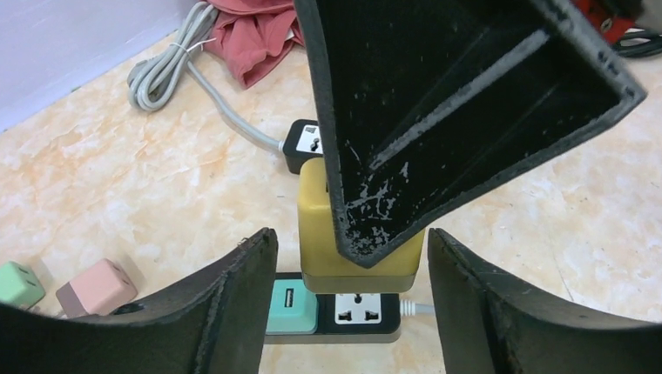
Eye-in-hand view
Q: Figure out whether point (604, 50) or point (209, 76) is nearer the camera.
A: point (604, 50)
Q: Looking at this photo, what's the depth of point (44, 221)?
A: 400 mm
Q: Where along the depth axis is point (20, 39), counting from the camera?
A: 475 mm
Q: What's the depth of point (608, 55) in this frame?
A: 63 mm
